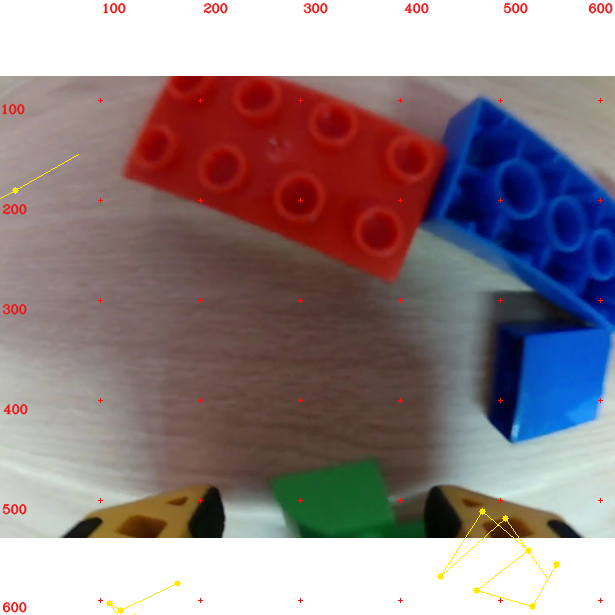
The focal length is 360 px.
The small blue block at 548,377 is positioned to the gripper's right.
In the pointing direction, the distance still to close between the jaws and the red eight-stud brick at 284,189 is 0.9cm.
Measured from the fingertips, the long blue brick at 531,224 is 8.8cm away.
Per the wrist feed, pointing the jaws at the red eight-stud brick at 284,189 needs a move up.
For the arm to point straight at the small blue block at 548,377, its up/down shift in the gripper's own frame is 3.6cm up.
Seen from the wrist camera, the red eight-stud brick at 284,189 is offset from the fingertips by 0.9cm to the left.
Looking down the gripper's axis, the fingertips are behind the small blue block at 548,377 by 0.7cm.
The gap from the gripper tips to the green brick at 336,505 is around 0.8cm.
